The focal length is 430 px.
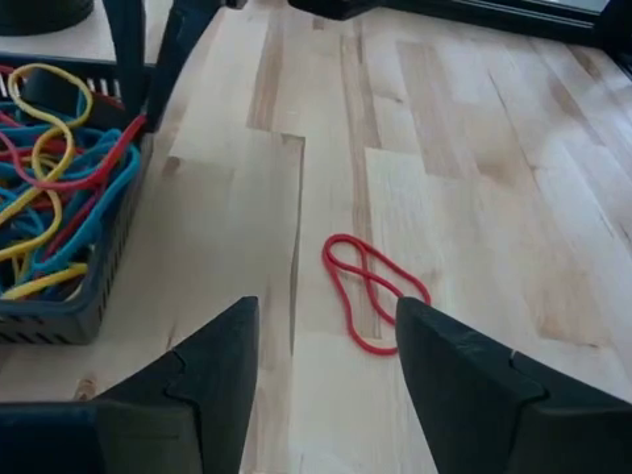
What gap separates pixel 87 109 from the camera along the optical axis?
191 mm

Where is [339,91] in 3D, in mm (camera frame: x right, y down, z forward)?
(19, -121, 356)

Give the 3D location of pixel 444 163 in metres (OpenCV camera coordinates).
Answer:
(0.093, -0.053, 0.318)

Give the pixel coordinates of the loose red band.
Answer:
[374,283]

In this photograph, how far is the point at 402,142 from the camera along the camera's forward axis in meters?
0.326

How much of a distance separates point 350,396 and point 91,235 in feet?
0.418

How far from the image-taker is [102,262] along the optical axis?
6.12 inches

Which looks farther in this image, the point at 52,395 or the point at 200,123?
the point at 200,123

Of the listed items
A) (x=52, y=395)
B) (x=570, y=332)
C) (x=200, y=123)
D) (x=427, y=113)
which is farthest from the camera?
(x=427, y=113)

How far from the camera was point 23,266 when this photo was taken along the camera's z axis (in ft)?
0.506

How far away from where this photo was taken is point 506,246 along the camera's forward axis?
273 mm

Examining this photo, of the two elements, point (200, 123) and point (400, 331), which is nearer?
point (400, 331)

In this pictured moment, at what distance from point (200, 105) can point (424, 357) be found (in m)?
0.270

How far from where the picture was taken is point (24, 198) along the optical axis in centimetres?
15.4

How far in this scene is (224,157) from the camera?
275 millimetres

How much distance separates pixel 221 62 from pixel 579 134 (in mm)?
316

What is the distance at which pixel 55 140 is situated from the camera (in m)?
0.177

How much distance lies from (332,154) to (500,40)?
327 millimetres
